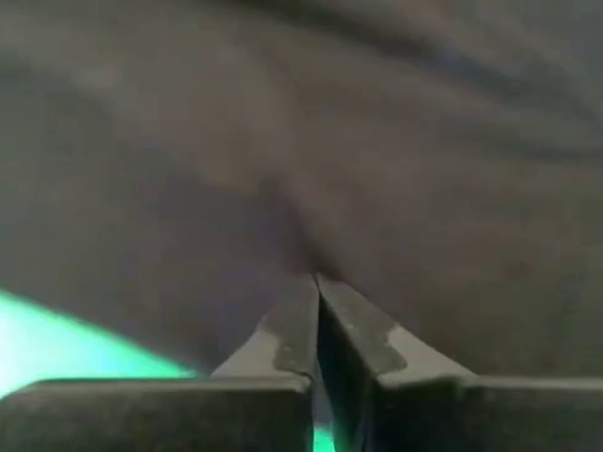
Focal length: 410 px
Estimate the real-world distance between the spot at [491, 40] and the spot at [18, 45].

14.4cm

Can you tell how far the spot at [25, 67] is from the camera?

11.4cm

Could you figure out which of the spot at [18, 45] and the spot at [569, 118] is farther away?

The spot at [569, 118]

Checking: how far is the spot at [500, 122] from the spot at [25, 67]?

14.8cm

